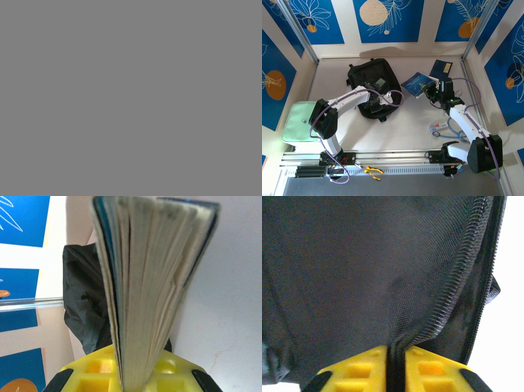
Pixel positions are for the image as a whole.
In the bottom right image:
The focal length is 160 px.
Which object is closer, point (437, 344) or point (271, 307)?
point (437, 344)

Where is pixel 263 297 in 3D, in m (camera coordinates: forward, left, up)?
(0.163, 0.133, -0.004)

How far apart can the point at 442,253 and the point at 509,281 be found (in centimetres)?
9.3

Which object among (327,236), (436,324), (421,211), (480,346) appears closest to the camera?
(436,324)

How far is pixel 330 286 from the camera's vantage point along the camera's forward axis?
14.1 cm

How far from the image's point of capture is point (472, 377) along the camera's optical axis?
2.31 inches

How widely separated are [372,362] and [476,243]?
72 mm

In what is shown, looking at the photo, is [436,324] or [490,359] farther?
[490,359]

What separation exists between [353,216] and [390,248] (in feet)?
0.125

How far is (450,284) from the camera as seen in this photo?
0.244ft

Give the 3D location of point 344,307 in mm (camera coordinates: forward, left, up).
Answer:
(142, 43, -12)

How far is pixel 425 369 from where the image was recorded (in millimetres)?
72

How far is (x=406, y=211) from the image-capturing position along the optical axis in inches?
4.14

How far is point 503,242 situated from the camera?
0.134 metres

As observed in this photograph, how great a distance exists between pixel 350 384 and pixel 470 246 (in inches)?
3.05

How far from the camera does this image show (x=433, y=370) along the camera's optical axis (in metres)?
0.072

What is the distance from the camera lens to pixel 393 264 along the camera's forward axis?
0.114 meters
